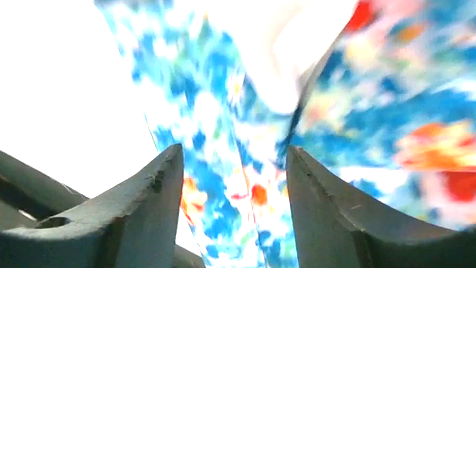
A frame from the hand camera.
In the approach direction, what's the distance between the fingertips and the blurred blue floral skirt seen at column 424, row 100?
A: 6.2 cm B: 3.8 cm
B: 3.8 cm
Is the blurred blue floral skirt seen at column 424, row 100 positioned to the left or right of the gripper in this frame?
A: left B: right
B: right
